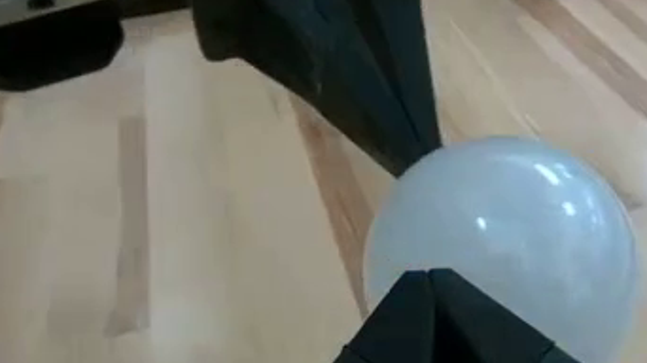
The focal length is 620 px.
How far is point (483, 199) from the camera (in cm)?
12.5
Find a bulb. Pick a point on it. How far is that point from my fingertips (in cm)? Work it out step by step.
Where the fingertips would meet: pixel (441, 294), depth: about 10.9 cm
Bulb: pixel (500, 212), depth: about 12.3 cm
Forward = object depth - fingertip depth = 12.3 - 10.9 = 1.4 cm
Right of the fingertips: about 1.3 cm
Down from the fingertips: about -1.4 cm
Distance = sqrt(forward^2 + right^2 + down^2) = sqrt(1.4^2 + 1.3^2 + (-1.4)^2) = 2.4 cm
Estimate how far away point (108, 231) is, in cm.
31.8
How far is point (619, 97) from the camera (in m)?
0.392
